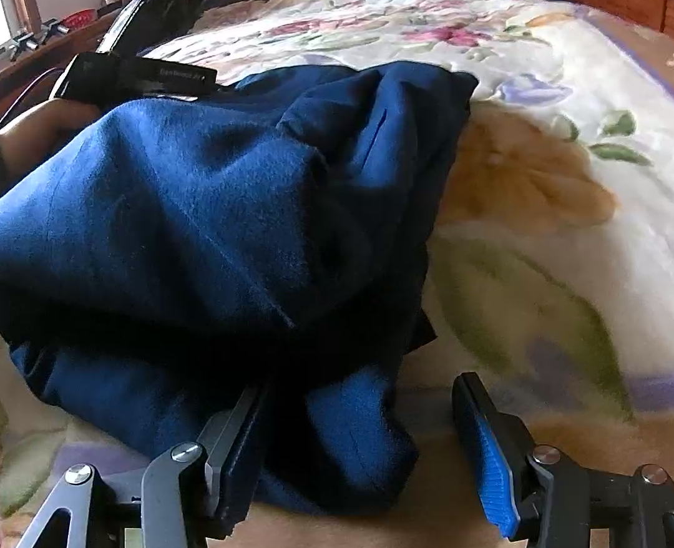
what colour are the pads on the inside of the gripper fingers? blue
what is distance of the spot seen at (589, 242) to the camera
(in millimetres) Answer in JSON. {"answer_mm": 155}
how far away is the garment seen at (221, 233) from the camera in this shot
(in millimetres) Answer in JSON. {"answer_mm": 97}
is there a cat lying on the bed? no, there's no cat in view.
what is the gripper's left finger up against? the folded dark cloth
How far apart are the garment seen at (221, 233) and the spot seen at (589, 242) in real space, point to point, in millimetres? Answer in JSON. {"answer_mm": 161}
